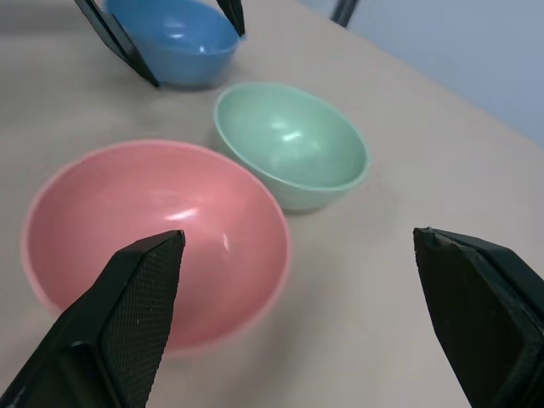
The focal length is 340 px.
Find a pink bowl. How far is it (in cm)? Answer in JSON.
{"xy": [197, 183], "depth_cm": 23.5}
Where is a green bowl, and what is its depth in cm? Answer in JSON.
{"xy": [293, 140], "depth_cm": 33.6}
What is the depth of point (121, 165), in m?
0.211
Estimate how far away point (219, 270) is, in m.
0.222
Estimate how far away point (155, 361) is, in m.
0.079
